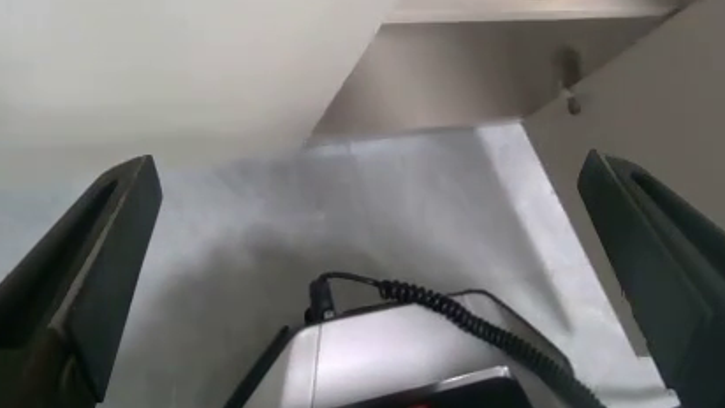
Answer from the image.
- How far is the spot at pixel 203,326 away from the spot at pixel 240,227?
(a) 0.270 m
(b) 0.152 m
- (b)
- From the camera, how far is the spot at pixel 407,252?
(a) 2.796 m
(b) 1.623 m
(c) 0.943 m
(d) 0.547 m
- (c)
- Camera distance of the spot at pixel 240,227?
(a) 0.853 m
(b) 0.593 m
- (a)
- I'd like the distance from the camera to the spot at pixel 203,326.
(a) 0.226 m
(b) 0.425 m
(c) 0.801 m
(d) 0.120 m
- (c)
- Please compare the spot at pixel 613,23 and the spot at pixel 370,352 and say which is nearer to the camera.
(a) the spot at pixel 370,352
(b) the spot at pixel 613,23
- (a)
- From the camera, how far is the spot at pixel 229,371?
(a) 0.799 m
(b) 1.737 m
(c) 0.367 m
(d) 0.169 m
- (a)
